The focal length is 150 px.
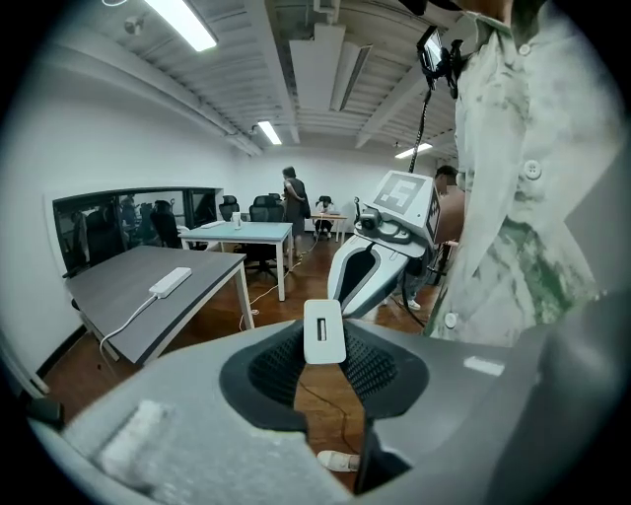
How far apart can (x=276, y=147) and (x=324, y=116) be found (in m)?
1.64

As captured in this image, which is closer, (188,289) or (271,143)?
(188,289)

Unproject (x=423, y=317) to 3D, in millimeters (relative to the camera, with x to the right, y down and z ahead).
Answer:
(1103, 691, 1278)

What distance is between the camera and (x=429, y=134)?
7.519 ft

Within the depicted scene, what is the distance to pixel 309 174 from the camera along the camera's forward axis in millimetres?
3738

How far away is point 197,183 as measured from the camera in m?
2.25

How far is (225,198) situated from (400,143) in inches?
172.21

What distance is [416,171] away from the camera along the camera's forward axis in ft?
12.34

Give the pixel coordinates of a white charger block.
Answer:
[322,330]

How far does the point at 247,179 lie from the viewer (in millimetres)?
3669

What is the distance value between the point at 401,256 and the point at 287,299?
1524 millimetres

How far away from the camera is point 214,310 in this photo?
1.24 m

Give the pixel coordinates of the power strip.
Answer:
[170,281]

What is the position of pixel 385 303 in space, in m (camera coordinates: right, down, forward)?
(0.753, 0.584, 1.516)

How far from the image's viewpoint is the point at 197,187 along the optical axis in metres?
2.32

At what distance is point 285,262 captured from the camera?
7.589 feet

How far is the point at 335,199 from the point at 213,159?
3.15 metres

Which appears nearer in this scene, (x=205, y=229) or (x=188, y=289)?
(x=188, y=289)

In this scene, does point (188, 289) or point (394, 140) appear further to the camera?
point (394, 140)
